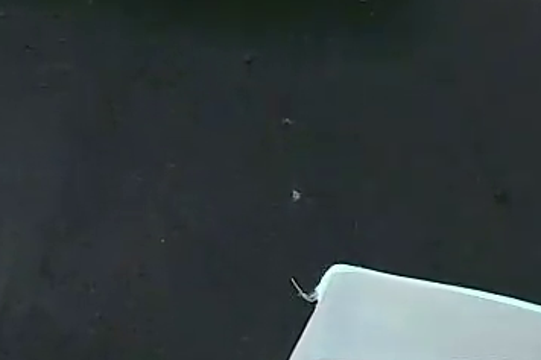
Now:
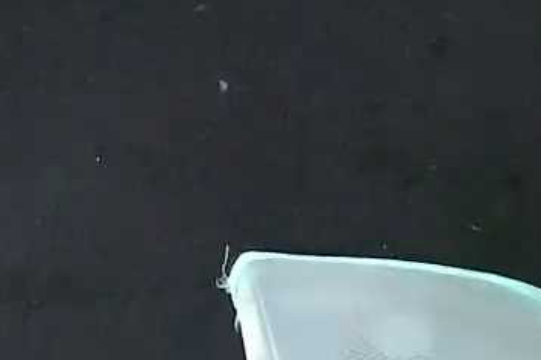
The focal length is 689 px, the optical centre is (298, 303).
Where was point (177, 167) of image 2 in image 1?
[236, 262]
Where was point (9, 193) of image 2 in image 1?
[70, 256]
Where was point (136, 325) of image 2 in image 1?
out of view
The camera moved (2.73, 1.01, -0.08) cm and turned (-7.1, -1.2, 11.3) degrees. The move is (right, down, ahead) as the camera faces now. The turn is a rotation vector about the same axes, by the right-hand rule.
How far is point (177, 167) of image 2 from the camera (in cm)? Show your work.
Same point in image 1: (236, 262)
Lens distortion: small
Without the rotation = (236, 262) rotated by (7.1, 1.2, -11.3) degrees = (234, 188)
Shift in x = 234 - 177 = 57 px
Pixels from centre = 234 - 298 = -64 px
Depth = (focal length * move right - pixels from centre * move ahead) / shift = (689 * 2.73 - (-64) * (-0.08)) / 57 = (1880.97 - 5.12) / 57 = 1875.85 / 57 = 32.9 cm
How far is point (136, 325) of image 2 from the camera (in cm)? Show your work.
Same point in image 1: out of view, so can't triangulate
Estimated depth ≈ 30.2 cm
